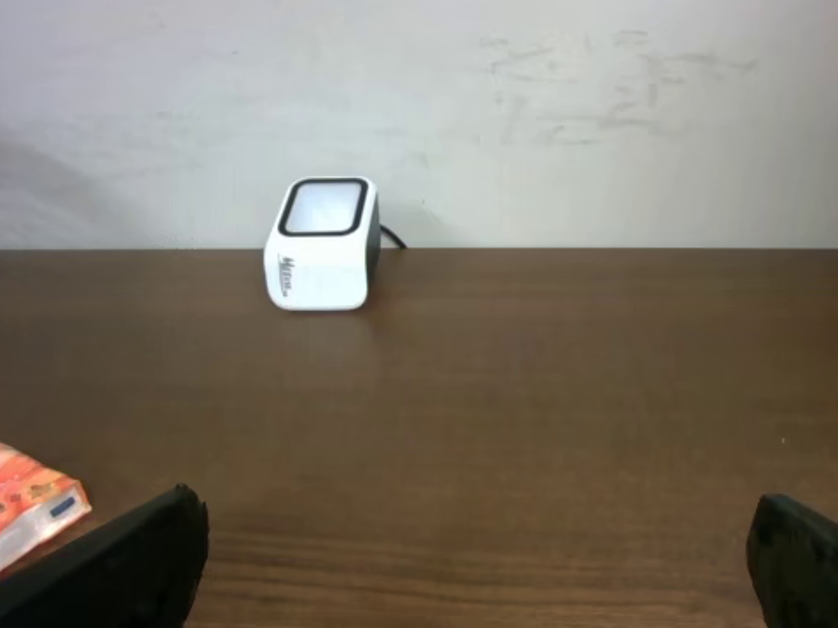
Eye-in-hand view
Compared with the jaws, the orange carton at 0,503 is off to the left.
Measured along the approach axis, the fingertips are short of the orange carton at 0,503 by 146mm.
